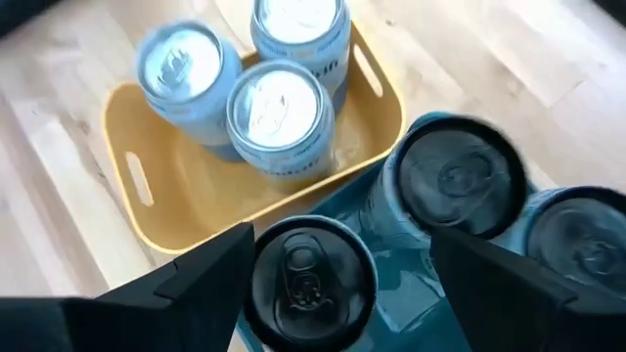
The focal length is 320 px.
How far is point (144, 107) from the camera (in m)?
0.263
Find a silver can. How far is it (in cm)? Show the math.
Position in the image: (190, 68)
Edges: (189, 22), (189, 135)
Size in the image = 135 - 22 = 113 px
Actual size ≈ 7.1 cm
Distance = focal length · actual size / size in the image = 320 · 7.1 / 113 = 20.1 cm
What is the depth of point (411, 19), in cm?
32.3
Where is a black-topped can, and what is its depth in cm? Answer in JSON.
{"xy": [311, 297], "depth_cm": 11.1}
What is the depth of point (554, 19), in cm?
31.0
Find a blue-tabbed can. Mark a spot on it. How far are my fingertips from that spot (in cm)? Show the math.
Where the fingertips would meet: at (344, 232), depth ≈ 10.9 cm
Blue-tabbed can: at (298, 28), depth ≈ 19.1 cm
Ahead = object depth - fingertip depth = 19.1 - 10.9 = 8.2 cm
Right of the fingertips ≈ -2.0 cm
Down from the fingertips ≈ -10.9 cm
Total distance = √(ahead² + right² + down²) = √(8.2² + (-2.0)² + (-10.9)²) = 13.8 cm
